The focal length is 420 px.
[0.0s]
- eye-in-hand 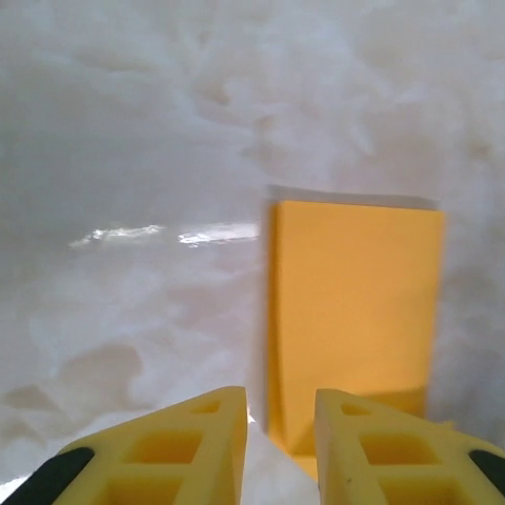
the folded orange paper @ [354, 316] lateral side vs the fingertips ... right
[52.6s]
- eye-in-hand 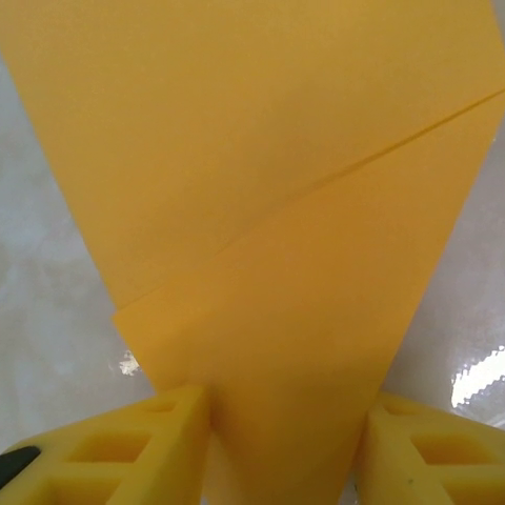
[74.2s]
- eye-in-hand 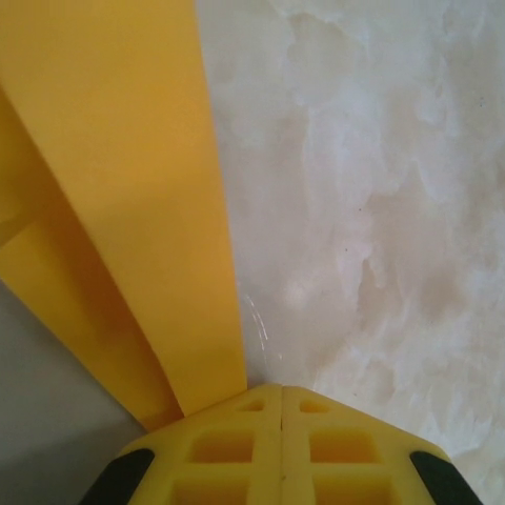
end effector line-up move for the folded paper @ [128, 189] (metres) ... 0.02 to the left and 0.06 up
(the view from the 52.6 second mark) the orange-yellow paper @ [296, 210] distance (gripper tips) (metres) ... 0.04
